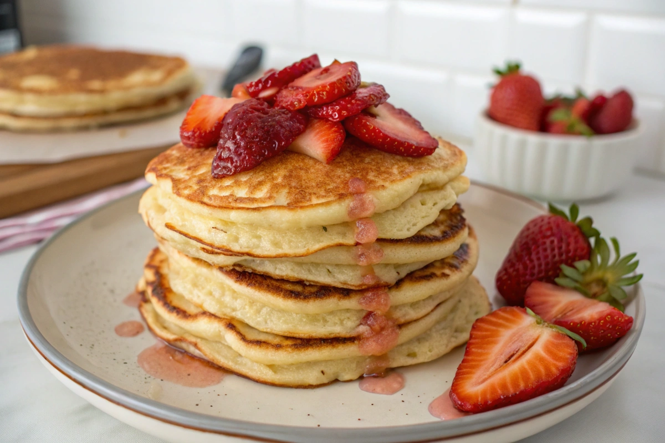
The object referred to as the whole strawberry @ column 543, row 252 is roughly 4.7 cm long.
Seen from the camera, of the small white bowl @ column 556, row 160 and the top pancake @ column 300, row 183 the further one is the small white bowl.
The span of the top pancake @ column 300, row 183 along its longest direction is 11.2 cm.
